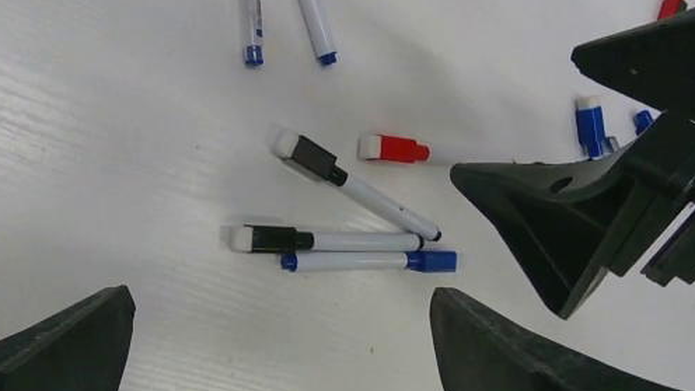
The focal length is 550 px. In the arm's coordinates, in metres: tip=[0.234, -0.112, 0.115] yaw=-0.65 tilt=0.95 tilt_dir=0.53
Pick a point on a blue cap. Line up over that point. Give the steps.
Blue cap: pixel (428, 259)
Where the gripper would land: (176, 269)
Offset right in the image ~ 0.135 m
Offset up in the image ~ -0.001 m
Image right, in the arm's axes = (cos(yaw), sin(yaw)) = (cos(-0.65), sin(-0.65)) = (0.796, -0.605)
Image up, in the arm's axes = (-sin(yaw), cos(yaw)) = (0.605, 0.796)
Move = offset right * image right + offset up * image up = 0.135 * (0.796, -0.605) + (-0.001) * (0.605, 0.796) = (0.107, -0.082) m
Target = tip + move = (0.234, -0.112) + (0.107, -0.082) = (0.341, -0.194) m
Distance to move = sqrt(0.107**2 + (-0.082)**2) = 0.135 m
Lined up already (within 0.02 m)? 0.135 >= 0.02, so no
